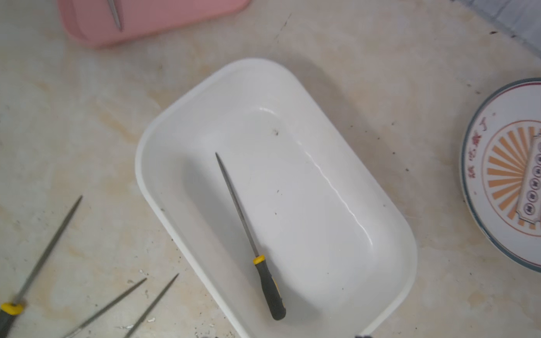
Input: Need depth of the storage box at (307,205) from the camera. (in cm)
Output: approx. 27.4 cm
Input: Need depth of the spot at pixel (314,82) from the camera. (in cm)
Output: approx. 30.5 cm
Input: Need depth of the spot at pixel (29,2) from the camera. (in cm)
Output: approx. 33.3 cm
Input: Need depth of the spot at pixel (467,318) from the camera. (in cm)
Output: approx. 25.1 cm
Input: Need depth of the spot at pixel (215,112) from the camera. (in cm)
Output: approx. 26.7 cm
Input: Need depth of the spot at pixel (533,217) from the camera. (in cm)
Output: approx. 26.1 cm
